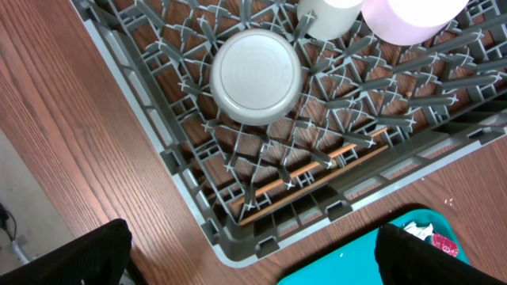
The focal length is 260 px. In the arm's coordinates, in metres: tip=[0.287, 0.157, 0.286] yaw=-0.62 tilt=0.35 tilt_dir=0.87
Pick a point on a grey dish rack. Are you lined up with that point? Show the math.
Grey dish rack: at (462, 127)
Going straight down, the gripper lands at: (248, 146)
Gap right in the picture ≈ 0.274 m
Gap up in the picture ≈ 0.031 m
Picture right, in the arm's axes = (cos(yaw), sin(yaw)) = (cos(-0.62), sin(-0.62)) = (0.814, -0.581)
Picture up, in the arm's axes = (-sin(yaw), cos(yaw)) = (0.581, 0.814)
Move = gap right * picture right + gap up * picture up = 0.274 * (0.814, -0.581) + 0.031 * (0.581, 0.814) = (0.241, -0.134) m
Target = tip + move = (0.287, 0.157) + (0.241, -0.134) = (0.528, 0.023) m
Length of the move = sqrt(0.241^2 + (-0.134)^2) = 0.276 m
Lined up (within 0.02 m)? 0.276 >= 0.02, so no
